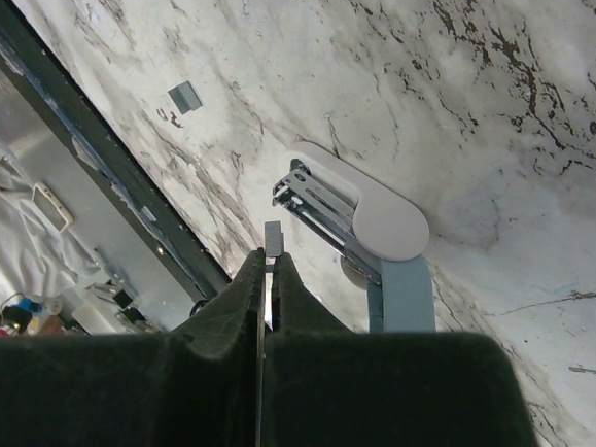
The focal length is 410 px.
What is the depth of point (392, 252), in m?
0.13
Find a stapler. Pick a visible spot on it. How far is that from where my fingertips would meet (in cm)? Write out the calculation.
Where the fingertips would meet: pixel (277, 255), depth: about 14.9 cm
Stapler: pixel (378, 231), depth: about 13.5 cm
Ahead = object depth - fingertip depth = 13.5 - 14.9 = -1.4 cm
Right of the fingertips: about 3.4 cm
Down from the fingertips: about -1.0 cm
Total distance = sqrt(ahead^2 + right^2 + down^2) = sqrt((-1.4)^2 + 3.4^2 + (-1.0)^2) = 3.8 cm
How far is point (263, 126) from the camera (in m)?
0.17
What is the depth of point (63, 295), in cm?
104.8
